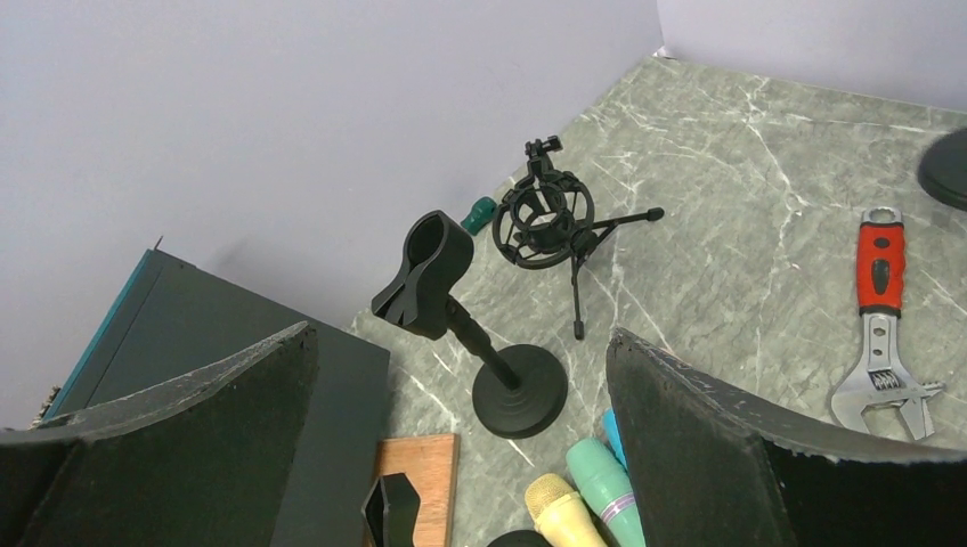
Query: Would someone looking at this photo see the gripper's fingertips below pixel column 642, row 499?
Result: No
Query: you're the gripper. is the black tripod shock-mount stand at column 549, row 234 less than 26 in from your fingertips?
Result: Yes
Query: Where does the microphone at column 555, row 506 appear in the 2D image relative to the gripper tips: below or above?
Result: Below
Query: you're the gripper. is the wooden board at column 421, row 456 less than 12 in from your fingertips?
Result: No
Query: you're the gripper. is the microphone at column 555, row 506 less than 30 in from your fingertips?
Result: Yes
